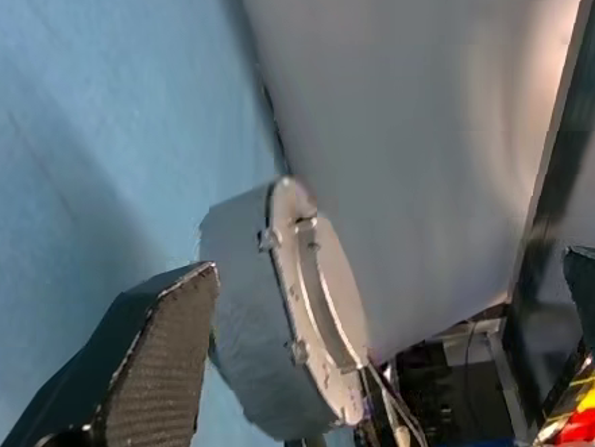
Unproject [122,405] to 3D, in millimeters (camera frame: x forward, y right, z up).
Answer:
(68, -22, -23)

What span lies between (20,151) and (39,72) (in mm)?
35

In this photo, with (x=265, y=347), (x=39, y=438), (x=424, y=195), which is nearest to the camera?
(x=39, y=438)

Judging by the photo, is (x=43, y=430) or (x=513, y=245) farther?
(x=513, y=245)

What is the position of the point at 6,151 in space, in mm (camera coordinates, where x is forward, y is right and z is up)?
(169, -90, 22)

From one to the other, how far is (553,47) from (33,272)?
640mm

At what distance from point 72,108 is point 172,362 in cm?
16.0

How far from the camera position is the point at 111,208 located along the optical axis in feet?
0.763

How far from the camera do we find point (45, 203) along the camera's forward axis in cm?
18.6

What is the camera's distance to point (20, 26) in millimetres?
184

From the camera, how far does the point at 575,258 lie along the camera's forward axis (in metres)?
0.100

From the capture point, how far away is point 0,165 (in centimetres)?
16.6

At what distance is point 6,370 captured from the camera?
159mm

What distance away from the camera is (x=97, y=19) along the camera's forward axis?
24.6cm

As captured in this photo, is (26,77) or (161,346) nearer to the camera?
(161,346)

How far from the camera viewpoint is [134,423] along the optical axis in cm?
7.0

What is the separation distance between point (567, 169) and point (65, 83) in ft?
2.312

